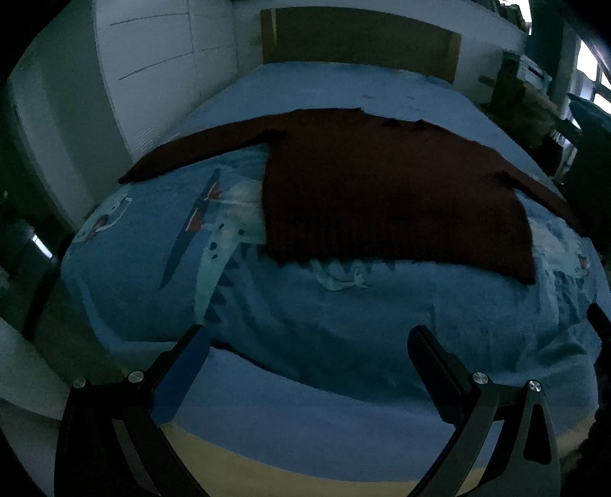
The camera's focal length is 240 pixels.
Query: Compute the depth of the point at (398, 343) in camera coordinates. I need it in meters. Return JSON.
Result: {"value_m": 0.214}
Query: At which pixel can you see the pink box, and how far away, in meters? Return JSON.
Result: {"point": null, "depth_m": null}
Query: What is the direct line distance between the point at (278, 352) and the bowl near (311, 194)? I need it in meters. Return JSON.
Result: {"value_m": null}
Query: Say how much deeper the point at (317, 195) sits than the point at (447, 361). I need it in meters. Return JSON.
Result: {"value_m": 0.237}
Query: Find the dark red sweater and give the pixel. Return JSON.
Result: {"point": [382, 191]}
